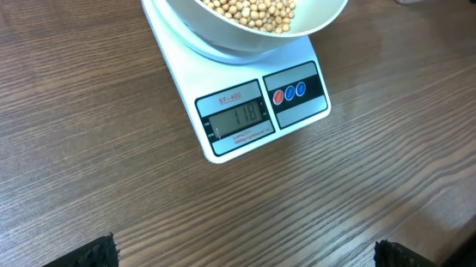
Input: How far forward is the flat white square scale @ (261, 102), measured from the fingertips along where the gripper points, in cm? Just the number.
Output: 19.5
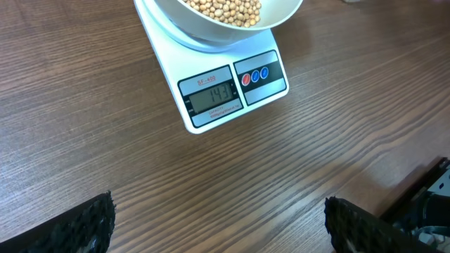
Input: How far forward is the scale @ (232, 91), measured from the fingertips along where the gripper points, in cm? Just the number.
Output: 19.1
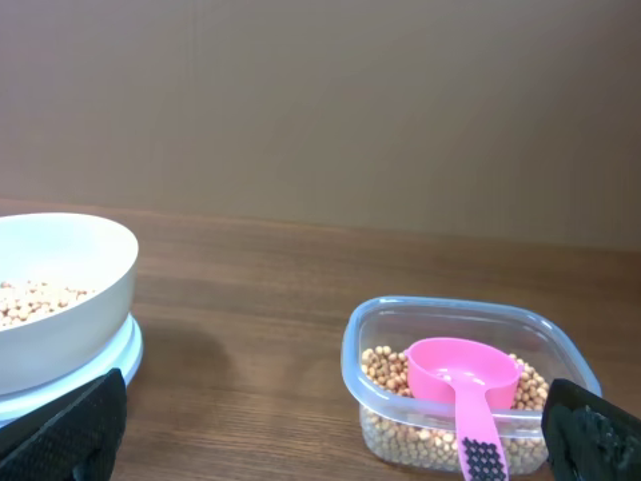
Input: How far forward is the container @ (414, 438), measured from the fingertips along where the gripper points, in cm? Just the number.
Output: 11.6
